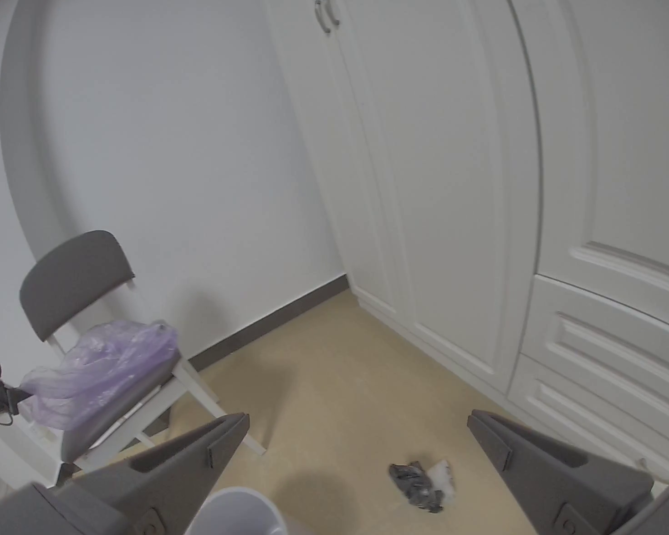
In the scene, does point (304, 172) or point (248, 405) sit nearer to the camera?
point (248, 405)

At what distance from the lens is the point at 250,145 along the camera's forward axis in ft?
3.157

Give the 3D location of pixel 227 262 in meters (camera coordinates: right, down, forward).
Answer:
(-0.488, -0.032, 1.035)

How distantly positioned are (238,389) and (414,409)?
2.327ft

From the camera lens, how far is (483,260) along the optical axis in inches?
15.46

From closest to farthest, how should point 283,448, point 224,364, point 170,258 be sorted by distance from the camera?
point 283,448
point 170,258
point 224,364

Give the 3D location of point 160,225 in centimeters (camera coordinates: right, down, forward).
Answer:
(-72.7, -19.2, 87.6)

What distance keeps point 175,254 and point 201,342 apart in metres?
0.438

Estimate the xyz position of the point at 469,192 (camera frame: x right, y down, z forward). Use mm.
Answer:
(229, -136, 366)

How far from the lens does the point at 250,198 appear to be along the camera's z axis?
102.0cm

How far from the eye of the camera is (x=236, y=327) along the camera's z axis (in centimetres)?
111.4

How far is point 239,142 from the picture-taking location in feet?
3.081

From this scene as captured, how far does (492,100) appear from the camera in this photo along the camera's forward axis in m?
0.257

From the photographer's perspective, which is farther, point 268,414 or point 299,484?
point 268,414

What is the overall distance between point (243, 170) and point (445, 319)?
3.203 feet

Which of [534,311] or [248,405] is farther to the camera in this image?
[248,405]

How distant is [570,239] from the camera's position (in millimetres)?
232

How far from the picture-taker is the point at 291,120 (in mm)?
1005

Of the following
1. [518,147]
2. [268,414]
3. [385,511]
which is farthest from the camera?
[268,414]

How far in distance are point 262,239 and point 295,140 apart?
0.480m

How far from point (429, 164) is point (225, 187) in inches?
33.82

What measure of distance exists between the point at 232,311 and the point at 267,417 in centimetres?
55.1

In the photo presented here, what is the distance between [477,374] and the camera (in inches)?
20.22
